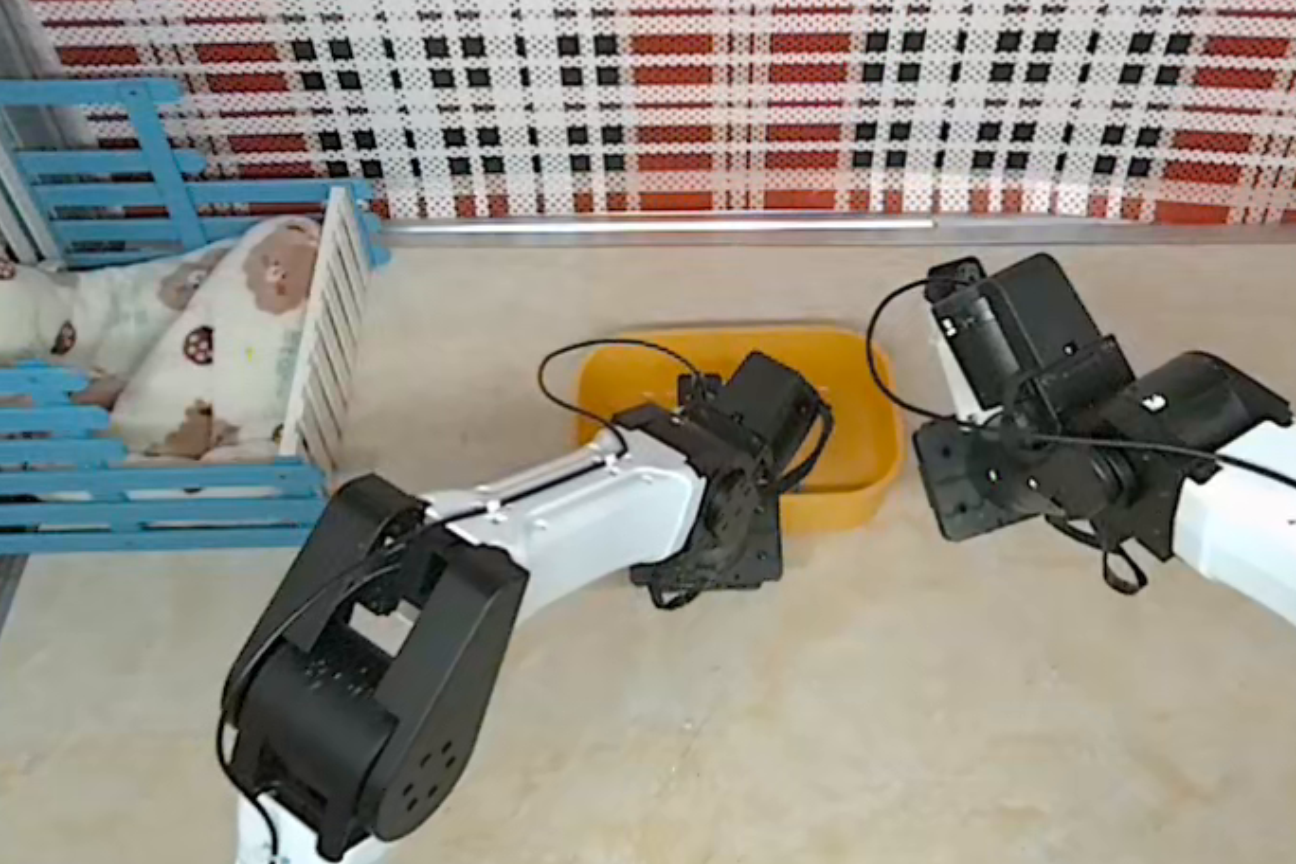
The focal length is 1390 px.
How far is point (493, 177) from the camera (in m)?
1.272
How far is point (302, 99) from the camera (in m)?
1.194
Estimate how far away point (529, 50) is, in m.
1.156
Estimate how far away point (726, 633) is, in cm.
97.7
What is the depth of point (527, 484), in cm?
64.4
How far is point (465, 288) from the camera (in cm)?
119.6
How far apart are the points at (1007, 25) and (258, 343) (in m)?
0.651
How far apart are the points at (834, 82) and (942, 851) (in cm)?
63.0
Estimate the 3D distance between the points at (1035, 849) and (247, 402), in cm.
65.1
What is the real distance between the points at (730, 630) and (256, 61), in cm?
61.4
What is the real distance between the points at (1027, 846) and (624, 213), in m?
0.669
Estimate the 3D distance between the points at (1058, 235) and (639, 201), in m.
0.396
